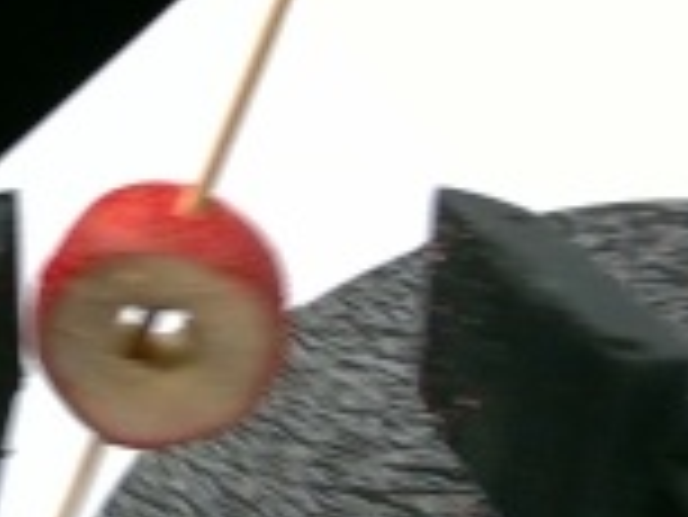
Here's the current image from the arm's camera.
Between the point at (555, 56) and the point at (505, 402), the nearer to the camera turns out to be the point at (505, 402).
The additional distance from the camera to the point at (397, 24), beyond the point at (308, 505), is 20.7 cm.
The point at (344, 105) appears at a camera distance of 40.5 cm.
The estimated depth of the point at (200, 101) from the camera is 47.4 cm.
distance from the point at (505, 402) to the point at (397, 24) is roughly 37.0 cm
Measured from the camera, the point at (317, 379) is 25.7 cm away.
